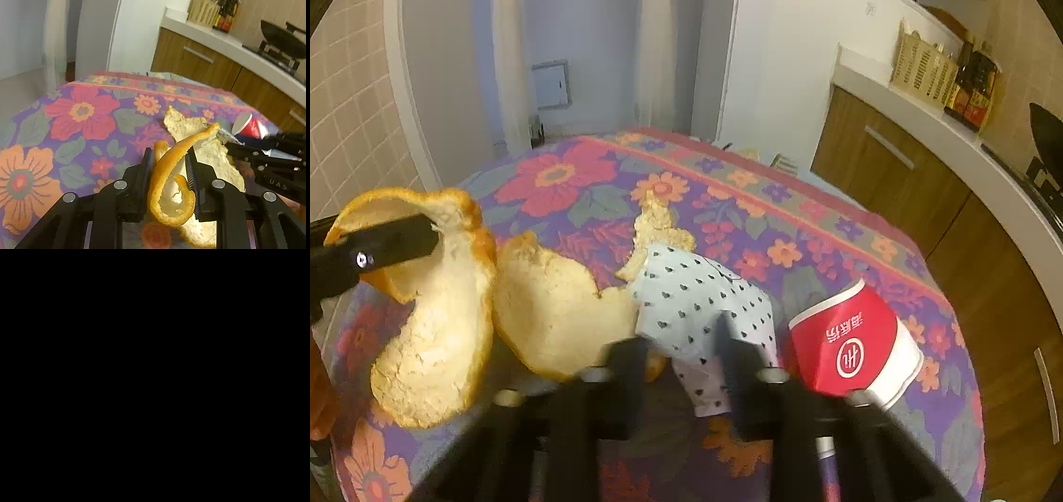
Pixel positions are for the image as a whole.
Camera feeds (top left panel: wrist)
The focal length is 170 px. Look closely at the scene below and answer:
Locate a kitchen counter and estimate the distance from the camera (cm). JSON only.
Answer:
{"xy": [226, 41], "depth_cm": 51.3}

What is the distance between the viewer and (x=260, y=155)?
0.536ft

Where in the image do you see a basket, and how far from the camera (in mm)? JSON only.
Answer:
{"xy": [203, 10], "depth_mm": 662}

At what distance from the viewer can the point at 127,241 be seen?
5.60 inches

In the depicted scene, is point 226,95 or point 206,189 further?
point 226,95

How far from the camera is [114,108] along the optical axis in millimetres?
289

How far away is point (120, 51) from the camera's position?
0.619 metres

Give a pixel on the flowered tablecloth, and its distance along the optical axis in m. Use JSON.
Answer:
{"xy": [82, 115], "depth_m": 0.260}

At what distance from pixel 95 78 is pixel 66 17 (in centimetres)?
59.9

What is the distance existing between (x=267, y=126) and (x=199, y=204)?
37.8cm

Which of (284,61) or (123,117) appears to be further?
(284,61)

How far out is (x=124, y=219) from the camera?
70 mm

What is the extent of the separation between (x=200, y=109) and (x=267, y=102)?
1.140 ft

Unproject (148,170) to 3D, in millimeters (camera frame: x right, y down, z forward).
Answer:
(-3, 27, 97)

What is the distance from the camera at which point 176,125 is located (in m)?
0.268

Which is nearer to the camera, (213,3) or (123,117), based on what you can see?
(123,117)

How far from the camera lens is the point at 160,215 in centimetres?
8.2

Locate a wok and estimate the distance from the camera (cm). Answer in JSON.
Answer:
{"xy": [286, 43], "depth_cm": 50.7}

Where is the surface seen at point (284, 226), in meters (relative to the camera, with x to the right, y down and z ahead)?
(0.054, 0.046, 0.046)

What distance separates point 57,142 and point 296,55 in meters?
0.919

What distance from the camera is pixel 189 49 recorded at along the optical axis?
24.95 inches
